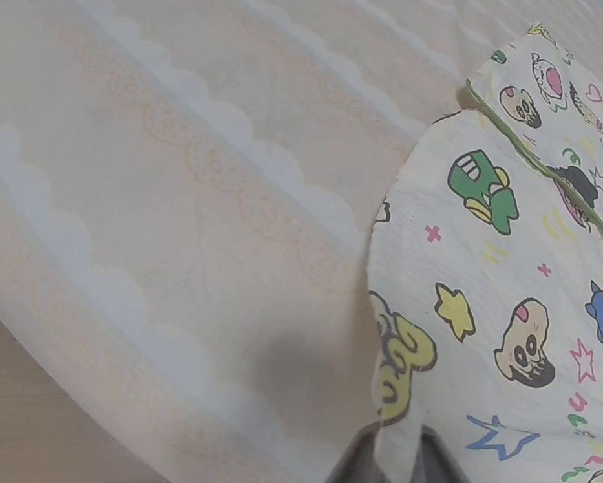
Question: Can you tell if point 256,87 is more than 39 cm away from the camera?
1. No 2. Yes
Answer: 1.

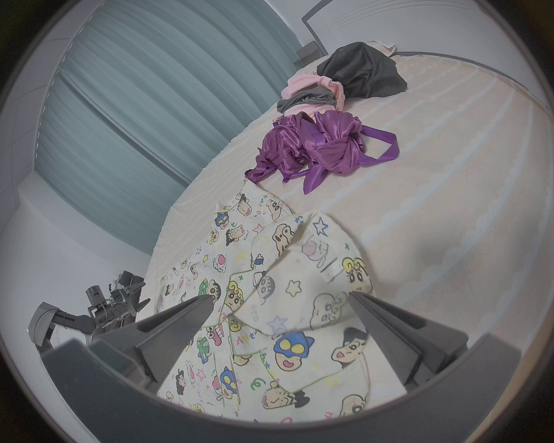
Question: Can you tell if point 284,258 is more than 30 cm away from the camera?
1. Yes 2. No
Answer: 2.

